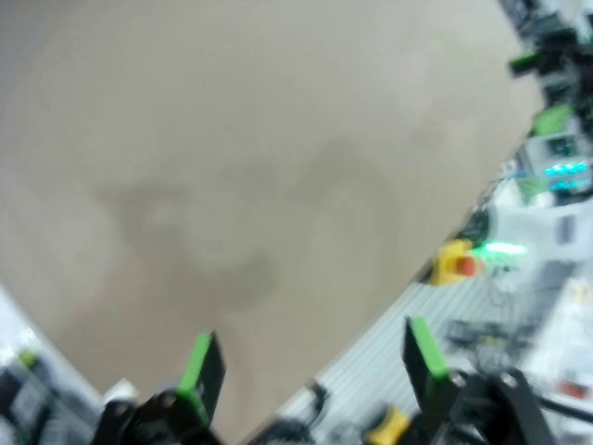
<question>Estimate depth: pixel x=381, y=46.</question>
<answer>0.379 m.</answer>
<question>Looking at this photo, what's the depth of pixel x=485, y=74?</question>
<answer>0.486 m.</answer>
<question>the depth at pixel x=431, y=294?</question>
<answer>0.634 m.</answer>
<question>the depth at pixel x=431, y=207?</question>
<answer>0.431 m.</answer>
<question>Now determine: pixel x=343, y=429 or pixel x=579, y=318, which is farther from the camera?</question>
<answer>Pixel x=579, y=318.</answer>
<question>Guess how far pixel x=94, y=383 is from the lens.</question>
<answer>0.256 m.</answer>
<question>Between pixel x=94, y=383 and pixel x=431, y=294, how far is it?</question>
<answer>0.594 m.</answer>
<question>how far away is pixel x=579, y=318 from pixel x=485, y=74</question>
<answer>0.871 m.</answer>
